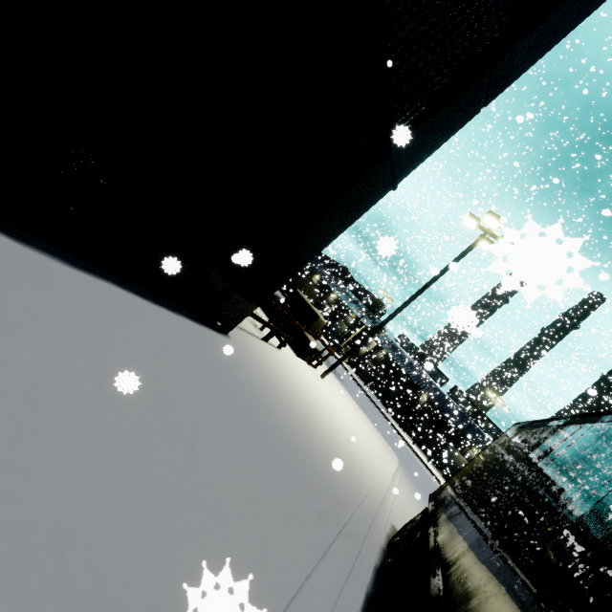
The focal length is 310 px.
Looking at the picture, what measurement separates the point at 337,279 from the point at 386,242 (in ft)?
165

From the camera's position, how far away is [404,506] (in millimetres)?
10305

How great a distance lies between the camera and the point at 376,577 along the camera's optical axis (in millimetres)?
4996

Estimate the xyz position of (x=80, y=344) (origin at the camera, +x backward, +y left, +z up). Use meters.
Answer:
(-2.86, 2.10, -0.36)

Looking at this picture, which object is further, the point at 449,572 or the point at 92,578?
the point at 449,572

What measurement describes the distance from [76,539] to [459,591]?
9.91ft

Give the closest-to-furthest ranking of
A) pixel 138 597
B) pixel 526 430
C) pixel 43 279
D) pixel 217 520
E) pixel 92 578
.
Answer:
pixel 92 578
pixel 138 597
pixel 217 520
pixel 43 279
pixel 526 430

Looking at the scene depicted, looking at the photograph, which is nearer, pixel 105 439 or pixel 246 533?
pixel 105 439

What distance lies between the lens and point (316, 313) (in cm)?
1373

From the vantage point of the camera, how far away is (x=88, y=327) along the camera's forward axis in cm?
312

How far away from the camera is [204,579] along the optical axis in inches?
21.6

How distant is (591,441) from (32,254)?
6336 millimetres

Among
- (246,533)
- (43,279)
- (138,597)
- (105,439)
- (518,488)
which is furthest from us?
(518,488)

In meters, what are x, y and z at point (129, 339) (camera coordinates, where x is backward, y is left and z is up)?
(-3.56, 2.05, -0.39)

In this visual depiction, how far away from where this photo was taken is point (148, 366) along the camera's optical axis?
138 inches

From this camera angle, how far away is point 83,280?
3.67m

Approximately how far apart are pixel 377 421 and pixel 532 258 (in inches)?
957

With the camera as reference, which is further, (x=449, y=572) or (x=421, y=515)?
(x=421, y=515)

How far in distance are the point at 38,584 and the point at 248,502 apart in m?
1.99

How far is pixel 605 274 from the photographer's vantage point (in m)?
4.86

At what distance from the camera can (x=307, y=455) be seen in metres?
5.53

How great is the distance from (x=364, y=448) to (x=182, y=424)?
334 inches

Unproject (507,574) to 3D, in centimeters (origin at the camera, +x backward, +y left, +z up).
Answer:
(-236, -155, -207)
